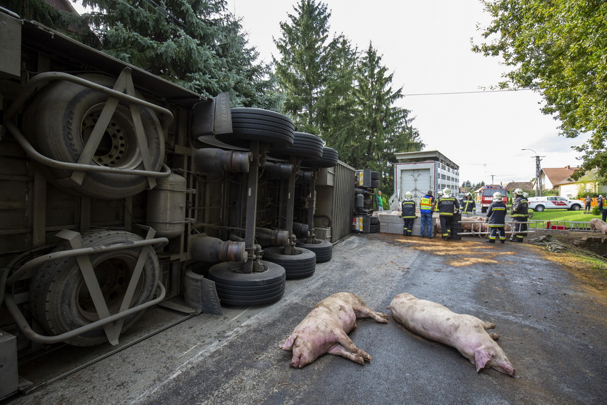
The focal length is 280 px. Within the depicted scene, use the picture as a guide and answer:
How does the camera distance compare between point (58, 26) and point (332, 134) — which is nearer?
point (58, 26)

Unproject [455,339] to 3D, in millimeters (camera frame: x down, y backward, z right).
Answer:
(1311, -2719, 1458)

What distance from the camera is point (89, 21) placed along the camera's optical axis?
7621 millimetres

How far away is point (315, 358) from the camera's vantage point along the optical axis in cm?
256

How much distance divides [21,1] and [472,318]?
10181mm

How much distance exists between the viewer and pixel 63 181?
240 cm

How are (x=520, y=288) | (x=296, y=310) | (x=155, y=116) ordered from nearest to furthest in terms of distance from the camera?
(x=155, y=116), (x=296, y=310), (x=520, y=288)

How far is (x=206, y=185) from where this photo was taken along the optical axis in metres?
4.38

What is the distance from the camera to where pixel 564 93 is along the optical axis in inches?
302

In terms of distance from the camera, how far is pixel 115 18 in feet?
24.5

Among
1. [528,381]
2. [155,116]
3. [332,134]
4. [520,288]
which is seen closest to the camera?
[528,381]

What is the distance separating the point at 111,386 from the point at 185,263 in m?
1.93

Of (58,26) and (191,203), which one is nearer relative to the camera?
(191,203)

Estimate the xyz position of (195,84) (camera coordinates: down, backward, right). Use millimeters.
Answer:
(-3311, -7988, -3040)

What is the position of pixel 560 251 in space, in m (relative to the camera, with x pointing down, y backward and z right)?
(1.39, -8.04, 7.28)

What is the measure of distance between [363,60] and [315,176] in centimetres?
1822

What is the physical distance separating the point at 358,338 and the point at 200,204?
9.51ft

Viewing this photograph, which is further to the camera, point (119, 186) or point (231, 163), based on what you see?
point (231, 163)

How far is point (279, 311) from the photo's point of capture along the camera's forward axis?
12.0ft

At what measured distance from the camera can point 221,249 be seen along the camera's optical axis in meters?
3.82

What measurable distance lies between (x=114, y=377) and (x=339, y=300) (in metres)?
2.19

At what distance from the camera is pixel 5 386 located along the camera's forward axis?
1.92m

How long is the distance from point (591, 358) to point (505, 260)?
15.4 ft
